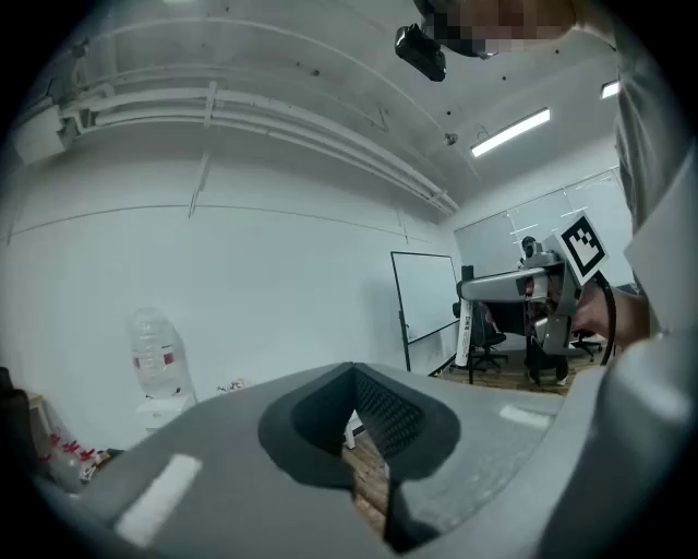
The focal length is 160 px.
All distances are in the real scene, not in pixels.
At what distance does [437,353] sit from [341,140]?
2.885 metres

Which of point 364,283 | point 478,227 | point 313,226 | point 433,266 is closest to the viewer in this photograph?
point 313,226

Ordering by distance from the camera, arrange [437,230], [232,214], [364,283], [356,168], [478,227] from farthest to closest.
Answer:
[437,230] → [478,227] → [356,168] → [364,283] → [232,214]

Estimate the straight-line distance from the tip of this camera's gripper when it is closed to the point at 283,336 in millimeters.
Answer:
1172

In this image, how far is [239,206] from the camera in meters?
1.104

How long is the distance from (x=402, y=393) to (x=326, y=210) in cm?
170.6

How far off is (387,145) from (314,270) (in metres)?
2.214

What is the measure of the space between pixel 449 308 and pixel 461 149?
2.497 metres

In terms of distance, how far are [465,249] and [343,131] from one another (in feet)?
9.051

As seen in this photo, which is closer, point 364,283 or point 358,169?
point 364,283

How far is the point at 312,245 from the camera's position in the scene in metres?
1.408

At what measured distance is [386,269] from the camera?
187.2 centimetres

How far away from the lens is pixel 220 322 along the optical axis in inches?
35.37

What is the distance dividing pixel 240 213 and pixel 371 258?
1313mm

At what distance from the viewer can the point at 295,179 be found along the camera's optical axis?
56.88 inches

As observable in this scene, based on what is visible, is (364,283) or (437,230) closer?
(364,283)

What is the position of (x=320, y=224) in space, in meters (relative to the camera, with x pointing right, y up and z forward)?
(-0.281, 0.519, 1.499)

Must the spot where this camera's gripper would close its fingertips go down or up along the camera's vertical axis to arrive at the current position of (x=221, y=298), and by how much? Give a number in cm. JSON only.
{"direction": "down", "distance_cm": 7.6}

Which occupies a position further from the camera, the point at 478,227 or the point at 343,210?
the point at 478,227

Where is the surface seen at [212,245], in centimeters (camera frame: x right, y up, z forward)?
(-96.9, 24.0, 95.0)

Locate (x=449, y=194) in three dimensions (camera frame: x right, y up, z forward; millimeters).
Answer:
(2002, 1689, 2788)

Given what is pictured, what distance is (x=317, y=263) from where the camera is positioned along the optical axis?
1.397 meters

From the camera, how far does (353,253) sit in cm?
164.5

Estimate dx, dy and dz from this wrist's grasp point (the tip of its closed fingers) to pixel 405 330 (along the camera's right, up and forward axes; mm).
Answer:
(495, -411, 1307)

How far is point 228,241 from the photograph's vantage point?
3.347 ft

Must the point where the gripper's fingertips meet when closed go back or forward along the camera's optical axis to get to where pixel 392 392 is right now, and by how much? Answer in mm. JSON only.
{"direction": "back", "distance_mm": 37}

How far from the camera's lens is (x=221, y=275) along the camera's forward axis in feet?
3.148
